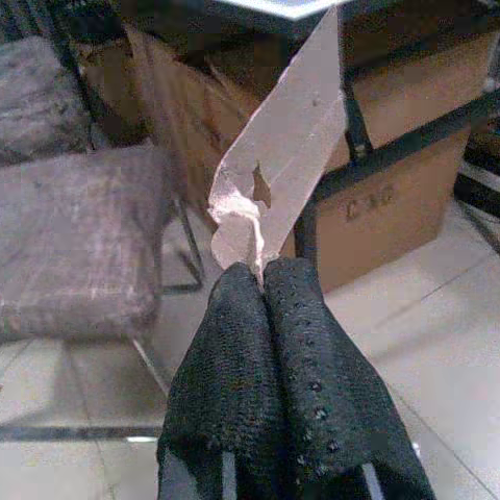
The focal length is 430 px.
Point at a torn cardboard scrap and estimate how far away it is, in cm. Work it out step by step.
Location: (268, 174)
Edges: (220, 263), (338, 43)
Size in the image = √((338 − 220)² + (263 − 43)²) = 250 px
Physical size ≈ 7.0 cm
Depth = focal length × physical size ÷ size in the image = 430 × 7.0 ÷ 250 = 12.0 cm
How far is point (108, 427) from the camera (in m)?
0.82
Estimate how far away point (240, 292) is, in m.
0.08
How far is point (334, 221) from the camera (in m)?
0.79
